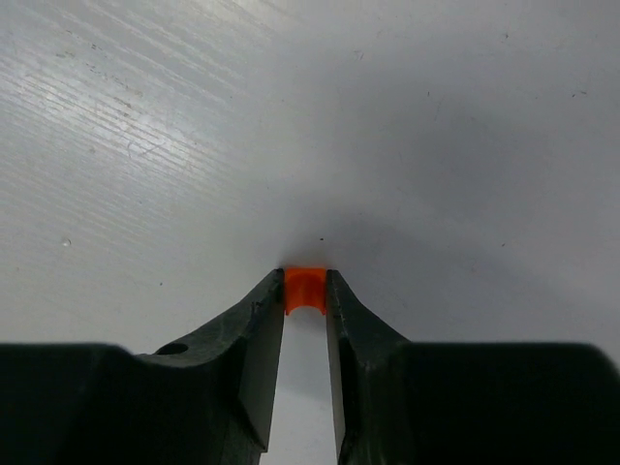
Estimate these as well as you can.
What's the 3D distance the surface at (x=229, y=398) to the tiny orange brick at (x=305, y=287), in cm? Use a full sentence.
The tiny orange brick at (x=305, y=287) lies at a distance from the surface at (x=229, y=398) of about 8.6cm.
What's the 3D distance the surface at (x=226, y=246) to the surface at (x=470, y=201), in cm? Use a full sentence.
The surface at (x=470, y=201) lies at a distance from the surface at (x=226, y=246) of about 9.2cm.
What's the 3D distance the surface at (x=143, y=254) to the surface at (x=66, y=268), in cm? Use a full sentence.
The surface at (x=66, y=268) lies at a distance from the surface at (x=143, y=254) of about 3.2cm.
